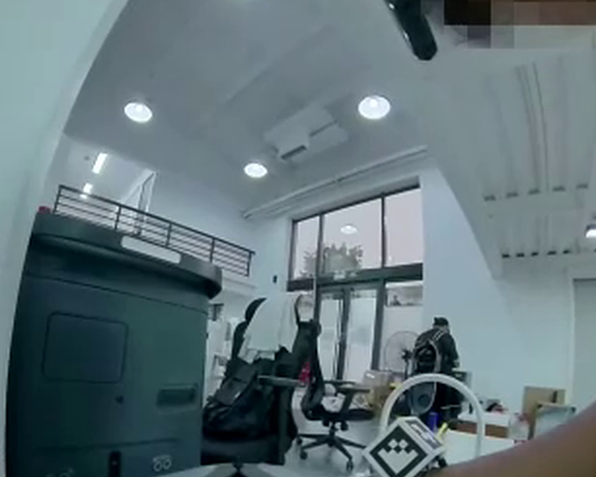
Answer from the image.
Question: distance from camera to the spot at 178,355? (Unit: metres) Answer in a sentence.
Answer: The z-distance from the camera to the spot at 178,355 is 0.586 metres.

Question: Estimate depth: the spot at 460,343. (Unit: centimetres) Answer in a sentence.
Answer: Measured from the camera, the spot at 460,343 is 425.1 centimetres away.

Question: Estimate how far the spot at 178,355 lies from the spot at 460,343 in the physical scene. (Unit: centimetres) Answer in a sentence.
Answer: The actual distance between the spot at 460,343 and the spot at 178,355 is close to 483.2 centimetres.

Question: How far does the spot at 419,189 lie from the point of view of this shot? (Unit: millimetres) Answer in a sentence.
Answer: The spot at 419,189 has a depth from the camera of 5861 millimetres.

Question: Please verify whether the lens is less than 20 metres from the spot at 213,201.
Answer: Yes

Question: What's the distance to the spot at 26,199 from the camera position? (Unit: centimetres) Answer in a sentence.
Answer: Measured from the camera, the spot at 26,199 is 22.0 centimetres away.

